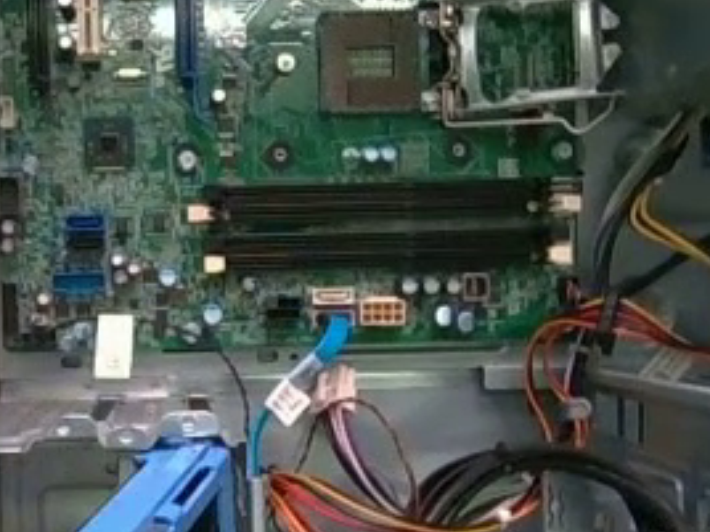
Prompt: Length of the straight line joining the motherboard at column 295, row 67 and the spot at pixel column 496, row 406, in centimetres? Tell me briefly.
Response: Looks like 17.0cm.

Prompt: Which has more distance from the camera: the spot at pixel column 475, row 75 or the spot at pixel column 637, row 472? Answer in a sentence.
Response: That's the spot at pixel column 475, row 75.

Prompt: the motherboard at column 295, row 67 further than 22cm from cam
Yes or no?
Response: Yes

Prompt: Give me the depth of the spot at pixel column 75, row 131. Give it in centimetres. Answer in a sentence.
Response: Its depth is about 43.2cm.

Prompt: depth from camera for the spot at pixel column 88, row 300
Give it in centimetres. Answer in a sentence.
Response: The camera is 43.0cm from the spot at pixel column 88, row 300.

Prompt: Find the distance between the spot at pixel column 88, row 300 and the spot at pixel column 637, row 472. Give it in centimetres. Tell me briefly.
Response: About 22.2cm apart.

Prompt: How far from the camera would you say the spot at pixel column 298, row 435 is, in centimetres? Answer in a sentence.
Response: The depth is 45.3cm.

